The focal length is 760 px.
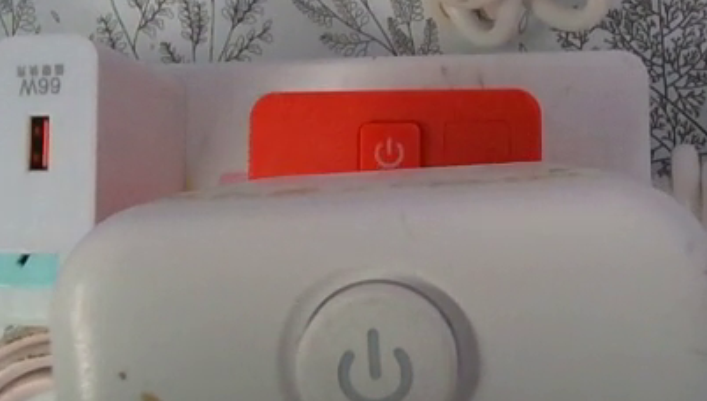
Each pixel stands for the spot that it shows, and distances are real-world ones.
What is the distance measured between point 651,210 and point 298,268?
2.9cm

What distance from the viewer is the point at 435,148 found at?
0.15 m

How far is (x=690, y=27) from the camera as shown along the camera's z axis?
0.725ft

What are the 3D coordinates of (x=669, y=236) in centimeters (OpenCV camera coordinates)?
(2.6, 0.3, 6.0)

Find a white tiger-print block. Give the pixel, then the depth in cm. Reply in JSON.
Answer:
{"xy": [391, 366], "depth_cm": 6.0}

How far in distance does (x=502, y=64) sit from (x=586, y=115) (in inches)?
1.06

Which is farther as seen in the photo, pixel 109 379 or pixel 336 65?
pixel 336 65

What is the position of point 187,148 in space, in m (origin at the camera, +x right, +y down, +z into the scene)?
(-0.048, -0.015, 0.221)

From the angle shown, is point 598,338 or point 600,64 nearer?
point 598,338

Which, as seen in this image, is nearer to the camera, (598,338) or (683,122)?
(598,338)

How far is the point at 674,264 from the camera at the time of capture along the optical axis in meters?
0.06

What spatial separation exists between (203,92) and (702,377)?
182 millimetres

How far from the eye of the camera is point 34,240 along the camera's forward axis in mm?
175

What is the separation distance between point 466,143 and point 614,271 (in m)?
0.09

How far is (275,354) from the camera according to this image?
62mm

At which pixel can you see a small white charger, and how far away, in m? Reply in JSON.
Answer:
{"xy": [48, 146], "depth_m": 0.176}

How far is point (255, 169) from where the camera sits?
0.15 metres

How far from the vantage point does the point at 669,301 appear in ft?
0.20

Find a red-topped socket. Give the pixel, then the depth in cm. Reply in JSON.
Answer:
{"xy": [391, 134], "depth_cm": 14.8}

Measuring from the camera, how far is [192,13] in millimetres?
255
